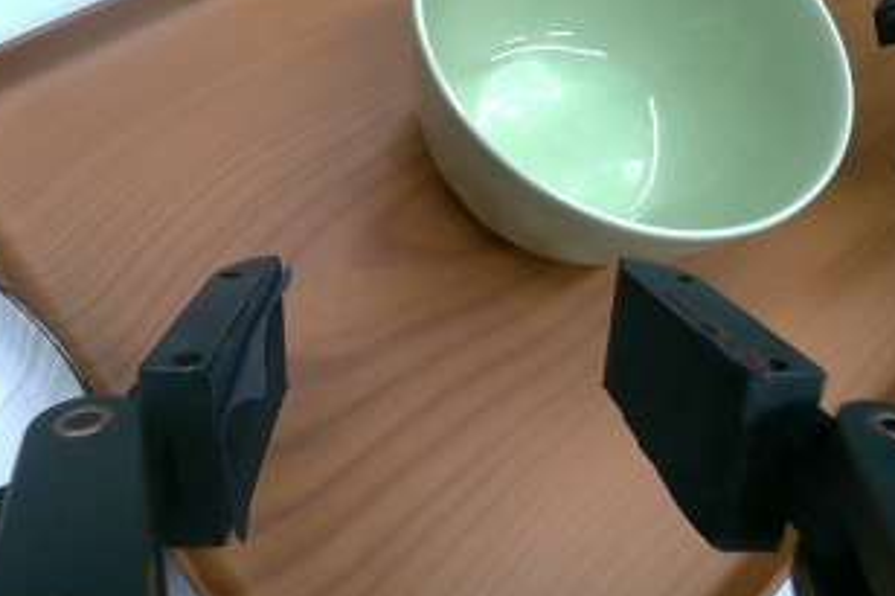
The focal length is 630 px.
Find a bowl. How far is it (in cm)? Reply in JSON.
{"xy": [637, 77], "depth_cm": 22.4}
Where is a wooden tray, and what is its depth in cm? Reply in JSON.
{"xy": [178, 135], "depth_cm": 20.4}
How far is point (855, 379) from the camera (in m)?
0.215
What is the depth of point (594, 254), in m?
0.170
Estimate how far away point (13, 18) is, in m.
0.211
